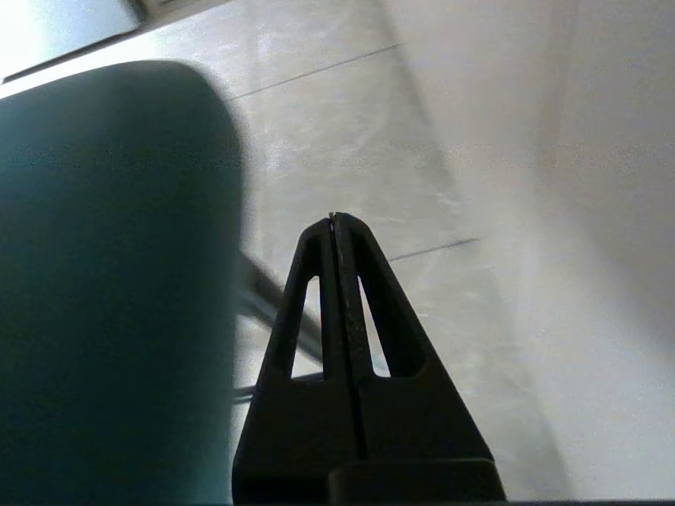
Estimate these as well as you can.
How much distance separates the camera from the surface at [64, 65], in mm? Somewhere near 1557 mm.
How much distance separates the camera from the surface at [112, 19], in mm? Somewhere near 1564 mm.
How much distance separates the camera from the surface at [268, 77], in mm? Somewhere near 1278 mm.
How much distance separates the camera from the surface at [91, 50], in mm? Somewhere near 1618 mm.
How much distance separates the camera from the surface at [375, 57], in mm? Somewhere near 1200 mm.
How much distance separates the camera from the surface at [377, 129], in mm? Somewhere near 1063 mm.
